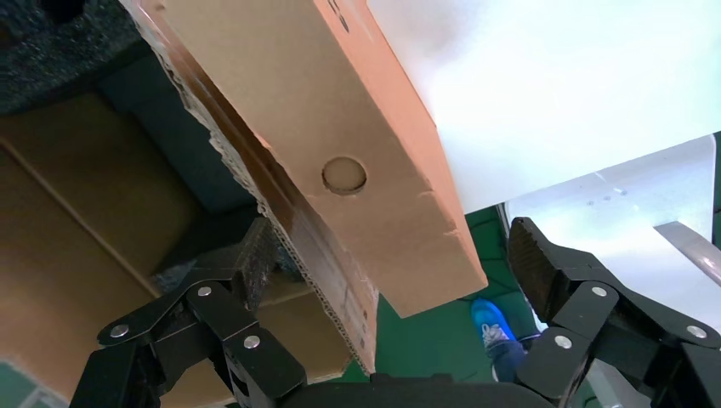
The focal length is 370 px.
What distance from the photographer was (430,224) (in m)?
0.170

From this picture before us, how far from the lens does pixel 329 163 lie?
155 millimetres

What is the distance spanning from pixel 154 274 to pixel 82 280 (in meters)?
0.083

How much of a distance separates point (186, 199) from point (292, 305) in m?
0.215

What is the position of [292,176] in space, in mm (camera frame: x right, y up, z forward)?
(-29, 14, 159)

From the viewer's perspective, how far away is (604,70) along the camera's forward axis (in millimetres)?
372

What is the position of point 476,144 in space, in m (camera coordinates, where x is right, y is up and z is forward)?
(0.133, 0.073, 0.426)

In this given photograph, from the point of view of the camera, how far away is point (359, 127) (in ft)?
0.480

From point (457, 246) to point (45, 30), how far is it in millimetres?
392

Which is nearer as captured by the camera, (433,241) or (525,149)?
(433,241)

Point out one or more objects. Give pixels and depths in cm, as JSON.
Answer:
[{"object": "small box", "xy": [340, 127], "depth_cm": 14.7}]

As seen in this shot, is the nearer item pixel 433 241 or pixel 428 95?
pixel 433 241

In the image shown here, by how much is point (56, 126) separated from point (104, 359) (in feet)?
1.426

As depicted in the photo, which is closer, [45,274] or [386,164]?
[386,164]

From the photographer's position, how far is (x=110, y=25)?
0.313 meters

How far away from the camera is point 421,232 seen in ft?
0.566

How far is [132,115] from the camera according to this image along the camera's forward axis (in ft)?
1.497

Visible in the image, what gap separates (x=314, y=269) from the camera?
0.256 meters
